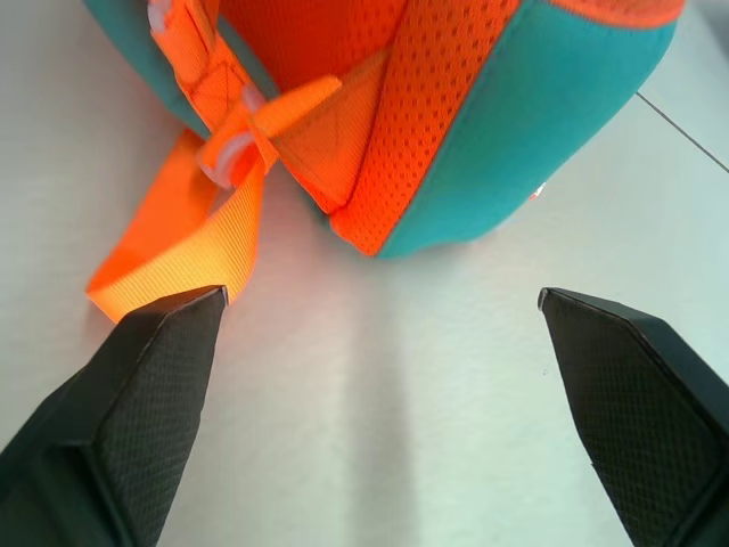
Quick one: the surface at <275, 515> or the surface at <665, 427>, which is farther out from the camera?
The surface at <275, 515>

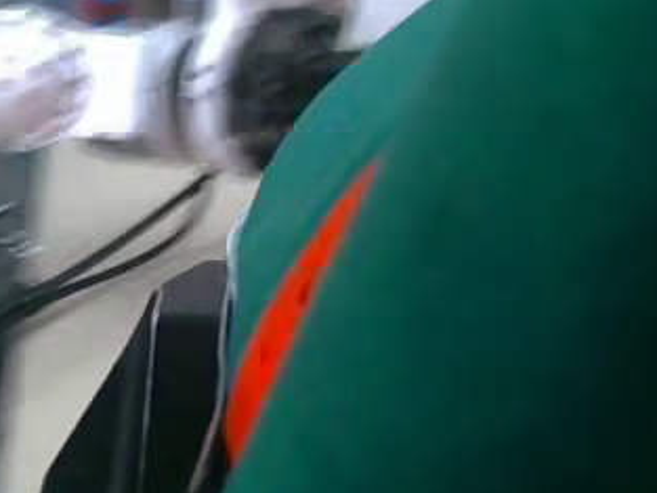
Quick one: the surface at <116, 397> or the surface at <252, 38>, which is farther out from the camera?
The surface at <252, 38>

